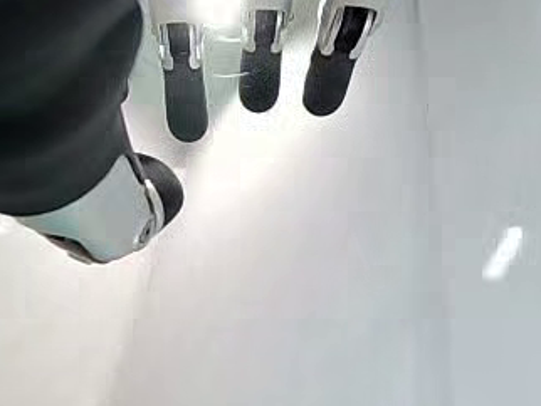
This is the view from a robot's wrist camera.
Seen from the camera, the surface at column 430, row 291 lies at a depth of 66.6 centimeters.
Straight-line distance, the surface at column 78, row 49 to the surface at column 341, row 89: 12.8 centimeters.
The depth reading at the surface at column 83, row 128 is 6.8 centimeters.
